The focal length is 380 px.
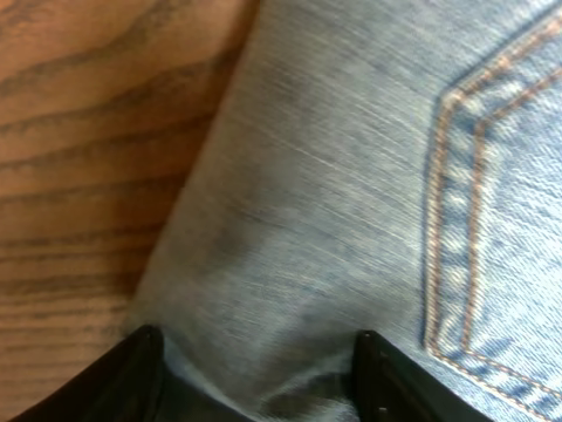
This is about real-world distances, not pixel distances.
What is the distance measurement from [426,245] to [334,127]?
0.128 ft

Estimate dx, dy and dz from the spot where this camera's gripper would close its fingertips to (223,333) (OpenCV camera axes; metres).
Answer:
(-0.010, -0.001, 0.006)

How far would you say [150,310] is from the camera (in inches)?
4.06

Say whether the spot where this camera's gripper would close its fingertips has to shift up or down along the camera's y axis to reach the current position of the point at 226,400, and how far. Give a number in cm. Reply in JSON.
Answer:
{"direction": "down", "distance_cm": 1.9}

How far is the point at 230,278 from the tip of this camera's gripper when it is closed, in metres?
0.02

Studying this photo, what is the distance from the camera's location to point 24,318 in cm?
10.3

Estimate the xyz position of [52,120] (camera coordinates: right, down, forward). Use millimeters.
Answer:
(-57, -23, 91)

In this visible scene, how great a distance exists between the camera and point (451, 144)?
9.5 cm

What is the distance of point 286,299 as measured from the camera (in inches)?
3.97

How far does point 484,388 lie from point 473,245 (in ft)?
0.13

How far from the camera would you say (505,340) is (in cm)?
10.6

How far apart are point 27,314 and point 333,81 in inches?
4.08

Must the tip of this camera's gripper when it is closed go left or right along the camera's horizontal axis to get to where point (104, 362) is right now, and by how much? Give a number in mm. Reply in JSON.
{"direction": "left", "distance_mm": 27}

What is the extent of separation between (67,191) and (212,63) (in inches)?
1.96

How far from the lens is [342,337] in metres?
0.10

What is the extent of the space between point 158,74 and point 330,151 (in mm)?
46

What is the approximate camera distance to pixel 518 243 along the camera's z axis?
4.01 inches

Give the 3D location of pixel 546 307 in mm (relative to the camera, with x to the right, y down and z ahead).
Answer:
(72, 26, 106)

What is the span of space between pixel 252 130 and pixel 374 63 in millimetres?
33

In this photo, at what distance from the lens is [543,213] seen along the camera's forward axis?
0.330ft

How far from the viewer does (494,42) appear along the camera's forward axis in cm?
9.1

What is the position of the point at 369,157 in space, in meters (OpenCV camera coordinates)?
(0.022, -0.013, 0.096)
